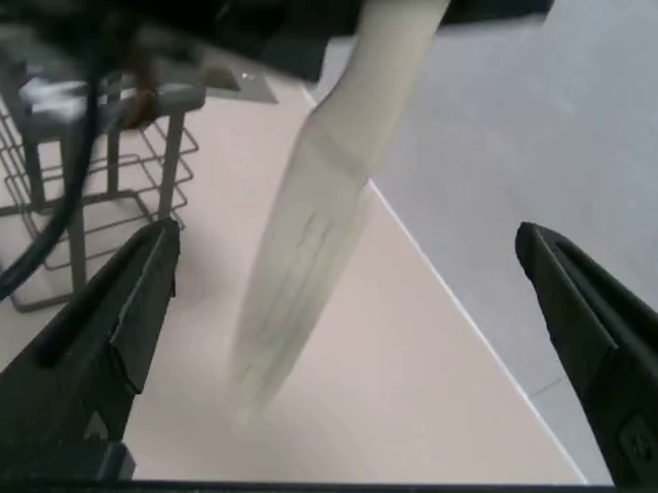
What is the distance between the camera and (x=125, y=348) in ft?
0.279

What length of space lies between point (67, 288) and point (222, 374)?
16.0cm

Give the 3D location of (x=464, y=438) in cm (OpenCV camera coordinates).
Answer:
(15.3, 21.8, 50.7)

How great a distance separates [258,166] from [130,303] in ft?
1.933

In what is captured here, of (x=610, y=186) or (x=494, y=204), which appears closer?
(x=610, y=186)

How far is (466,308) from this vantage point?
1.939 ft

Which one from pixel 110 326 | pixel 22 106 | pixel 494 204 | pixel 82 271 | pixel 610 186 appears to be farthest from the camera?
pixel 494 204

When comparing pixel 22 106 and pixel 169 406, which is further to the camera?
pixel 169 406

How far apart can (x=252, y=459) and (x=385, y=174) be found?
43.9cm

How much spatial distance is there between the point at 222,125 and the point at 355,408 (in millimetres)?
459

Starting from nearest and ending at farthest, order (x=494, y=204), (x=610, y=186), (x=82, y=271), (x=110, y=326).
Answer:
(x=110, y=326) < (x=82, y=271) < (x=610, y=186) < (x=494, y=204)

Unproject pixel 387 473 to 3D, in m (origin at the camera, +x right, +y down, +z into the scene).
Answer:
(0.057, 0.220, 0.434)

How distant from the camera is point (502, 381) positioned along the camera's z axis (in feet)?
1.846

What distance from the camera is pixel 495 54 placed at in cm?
52.5

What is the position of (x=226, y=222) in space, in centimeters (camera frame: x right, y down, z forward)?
(-12.7, -3.0, 55.4)

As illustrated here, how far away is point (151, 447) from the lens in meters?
0.348

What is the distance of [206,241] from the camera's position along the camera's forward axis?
0.514 meters

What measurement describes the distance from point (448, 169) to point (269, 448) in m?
0.402

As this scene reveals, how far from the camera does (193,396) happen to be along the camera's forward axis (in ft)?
1.284

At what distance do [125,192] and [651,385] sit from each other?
51.8 centimetres

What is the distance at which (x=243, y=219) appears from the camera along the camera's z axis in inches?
22.48

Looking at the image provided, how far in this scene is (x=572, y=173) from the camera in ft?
1.554

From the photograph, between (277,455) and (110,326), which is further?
(277,455)
